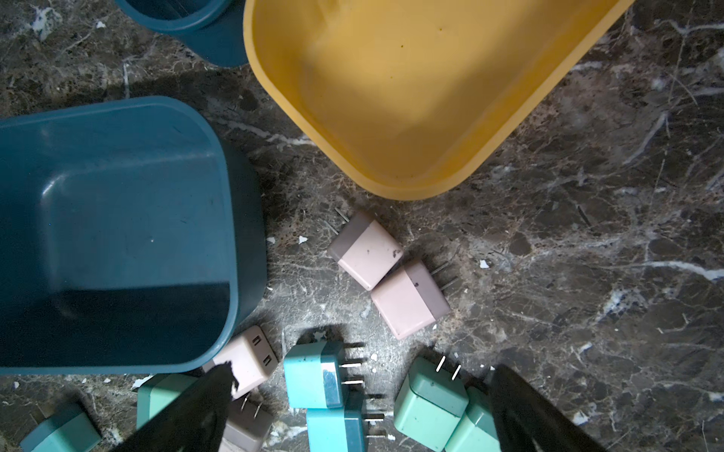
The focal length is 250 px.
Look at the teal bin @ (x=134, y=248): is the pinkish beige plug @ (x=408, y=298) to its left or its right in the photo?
right
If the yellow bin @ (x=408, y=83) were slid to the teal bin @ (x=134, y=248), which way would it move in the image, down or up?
down
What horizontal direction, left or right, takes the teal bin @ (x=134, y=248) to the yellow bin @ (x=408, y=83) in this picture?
right
